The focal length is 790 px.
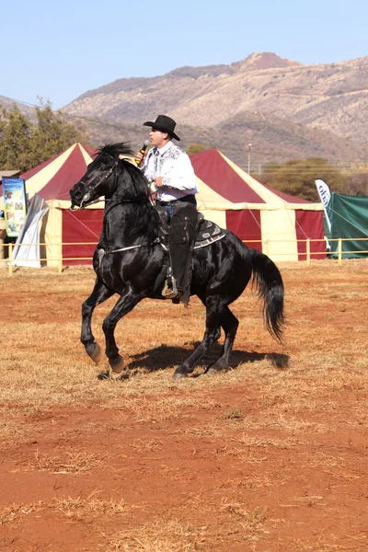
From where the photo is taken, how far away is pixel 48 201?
2684 centimetres

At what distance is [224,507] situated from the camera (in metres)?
4.38

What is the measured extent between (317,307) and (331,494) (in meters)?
11.1

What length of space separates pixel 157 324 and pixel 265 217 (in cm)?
1737

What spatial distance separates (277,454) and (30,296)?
13437 millimetres

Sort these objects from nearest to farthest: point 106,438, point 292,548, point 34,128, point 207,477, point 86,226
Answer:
point 292,548 → point 207,477 → point 106,438 → point 86,226 → point 34,128

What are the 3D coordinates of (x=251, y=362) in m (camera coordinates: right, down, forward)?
(0.84, 1.06, 9.75)

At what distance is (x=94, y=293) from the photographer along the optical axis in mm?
8523

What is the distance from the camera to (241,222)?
97.1 feet

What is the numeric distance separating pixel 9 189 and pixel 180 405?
20891mm

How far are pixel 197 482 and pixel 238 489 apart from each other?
295mm

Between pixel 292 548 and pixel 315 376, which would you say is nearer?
pixel 292 548

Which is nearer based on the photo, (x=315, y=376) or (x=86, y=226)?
(x=315, y=376)

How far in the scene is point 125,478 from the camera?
4.95 m

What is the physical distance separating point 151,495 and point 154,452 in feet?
3.30

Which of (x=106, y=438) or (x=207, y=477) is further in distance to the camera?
(x=106, y=438)

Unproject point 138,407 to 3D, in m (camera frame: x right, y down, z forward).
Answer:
(-0.41, 1.18, 7.11)

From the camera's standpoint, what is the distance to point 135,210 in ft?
27.6

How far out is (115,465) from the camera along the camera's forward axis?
524cm

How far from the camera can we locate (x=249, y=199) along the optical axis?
30.1 m

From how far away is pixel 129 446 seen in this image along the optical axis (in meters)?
5.76

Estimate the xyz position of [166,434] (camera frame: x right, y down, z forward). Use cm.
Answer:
(-13, 124, 616)

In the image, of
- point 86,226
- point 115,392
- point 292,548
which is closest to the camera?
point 292,548
